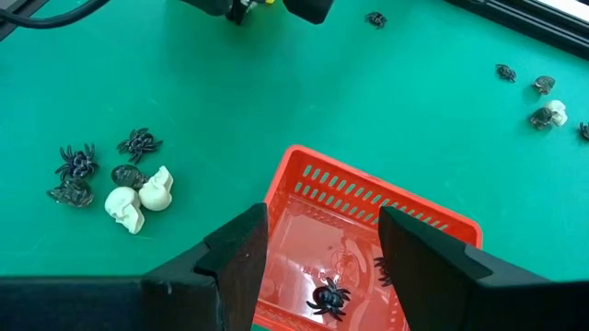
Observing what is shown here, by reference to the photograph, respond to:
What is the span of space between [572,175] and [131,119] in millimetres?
478

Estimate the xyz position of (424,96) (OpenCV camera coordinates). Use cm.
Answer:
(14.8, -8.3, 34.9)

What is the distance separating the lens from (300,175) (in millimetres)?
229

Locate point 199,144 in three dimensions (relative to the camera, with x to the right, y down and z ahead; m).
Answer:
(-0.086, -0.019, 0.256)

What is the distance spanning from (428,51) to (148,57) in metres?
0.334

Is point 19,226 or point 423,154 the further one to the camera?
point 423,154

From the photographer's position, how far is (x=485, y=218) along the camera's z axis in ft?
0.957

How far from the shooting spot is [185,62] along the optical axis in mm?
291

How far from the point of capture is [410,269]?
8.0cm

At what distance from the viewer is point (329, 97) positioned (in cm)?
31.4

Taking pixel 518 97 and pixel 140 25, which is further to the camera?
pixel 518 97

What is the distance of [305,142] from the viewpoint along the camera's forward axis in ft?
0.927

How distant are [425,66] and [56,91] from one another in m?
0.390

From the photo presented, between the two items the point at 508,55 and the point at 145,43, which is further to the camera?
the point at 508,55

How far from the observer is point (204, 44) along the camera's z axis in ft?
1.006

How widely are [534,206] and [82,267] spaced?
41.3 centimetres

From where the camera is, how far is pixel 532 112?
0.381m
